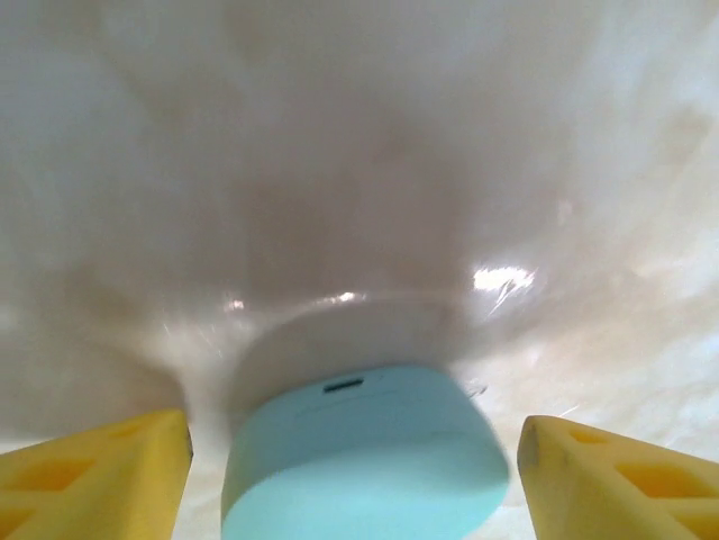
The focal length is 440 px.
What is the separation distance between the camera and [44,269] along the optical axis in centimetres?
7.8

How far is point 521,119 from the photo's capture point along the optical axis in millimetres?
81

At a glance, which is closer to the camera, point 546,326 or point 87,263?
point 87,263

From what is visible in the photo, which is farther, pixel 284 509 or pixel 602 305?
pixel 602 305

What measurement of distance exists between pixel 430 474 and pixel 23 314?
8.1 centimetres

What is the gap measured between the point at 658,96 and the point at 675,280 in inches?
1.87

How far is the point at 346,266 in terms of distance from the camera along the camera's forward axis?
89 mm

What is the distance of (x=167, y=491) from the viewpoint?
0.086m

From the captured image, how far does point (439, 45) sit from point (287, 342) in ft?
0.208

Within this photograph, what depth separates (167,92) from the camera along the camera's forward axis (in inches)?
2.70

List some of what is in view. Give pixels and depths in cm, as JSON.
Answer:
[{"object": "cyan oval charging case", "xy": [360, 456], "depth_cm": 7.8}]

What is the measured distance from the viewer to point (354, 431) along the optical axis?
81mm

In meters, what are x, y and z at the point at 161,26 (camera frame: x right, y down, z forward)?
(-0.028, -0.036, 0.064)

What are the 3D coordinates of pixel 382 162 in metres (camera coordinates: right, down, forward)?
(0.006, -0.020, 0.080)

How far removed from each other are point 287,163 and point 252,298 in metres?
0.028

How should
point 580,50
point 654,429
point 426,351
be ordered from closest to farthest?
point 580,50 < point 426,351 < point 654,429

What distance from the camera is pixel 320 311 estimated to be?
3.64 inches

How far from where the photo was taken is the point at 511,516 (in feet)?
0.468
